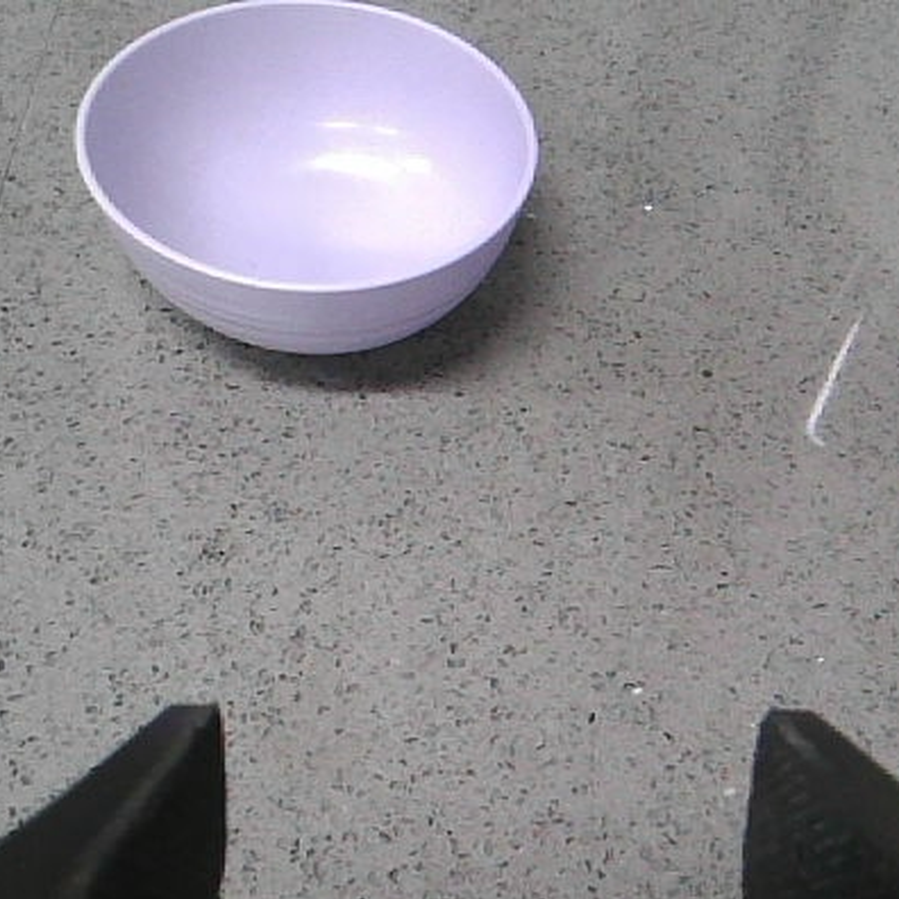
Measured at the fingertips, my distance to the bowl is 0.311 meters.
